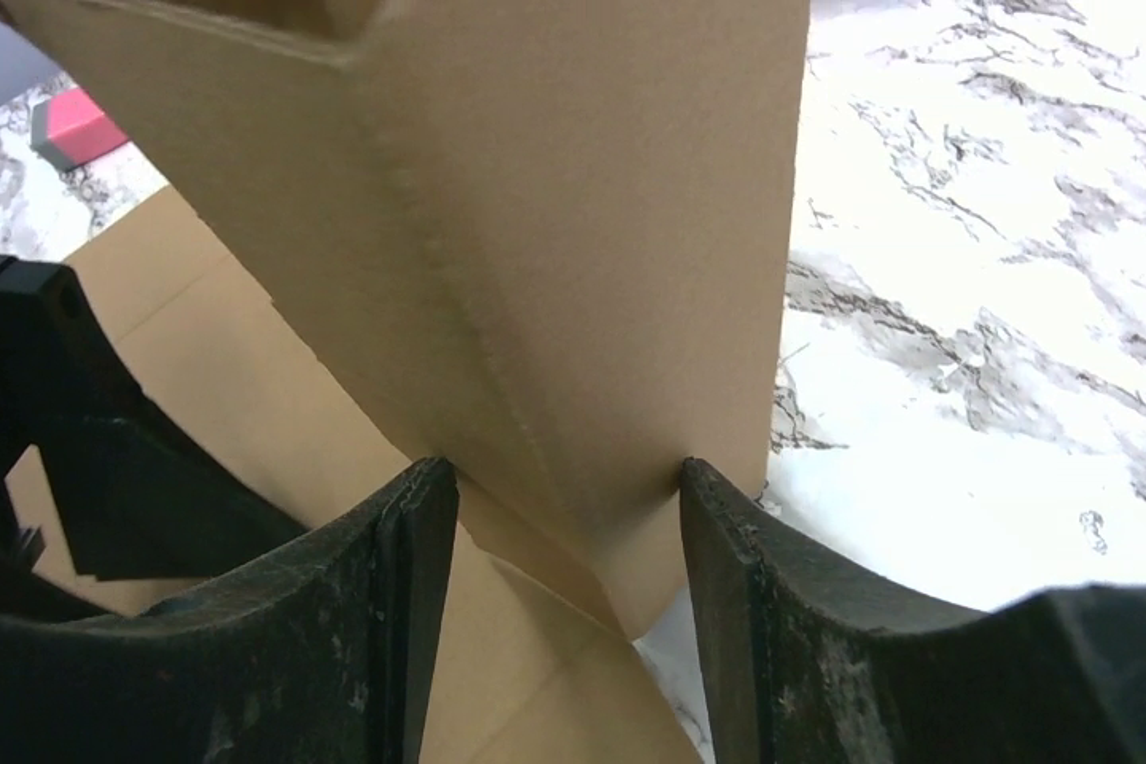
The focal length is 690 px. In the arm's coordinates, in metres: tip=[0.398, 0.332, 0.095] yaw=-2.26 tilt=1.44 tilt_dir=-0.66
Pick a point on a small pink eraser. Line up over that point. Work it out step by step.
Small pink eraser: pixel (77, 134)
Spot straight below the gripper: (621, 578)
Offset right in the image ≈ -0.296 m
Offset up in the image ≈ 0.257 m
Image right, in the arm's axes = (cos(yaw), sin(yaw)) = (cos(-2.26), sin(-2.26)) = (-0.636, -0.772)
Image up, in the arm's axes = (-sin(yaw), cos(yaw)) = (0.772, -0.636)
Move = offset right × image right + offset up × image up = -0.296 × (-0.636, -0.772) + 0.257 × (0.772, -0.636) = (0.387, 0.065) m
New position = tip + move = (0.398, 0.332) + (0.387, 0.065) = (0.785, 0.397) m
Length of the move = √(0.387² + 0.065²) = 0.392 m
Already lined up (within 0.02 m)? 0.392 ≥ 0.02, so no
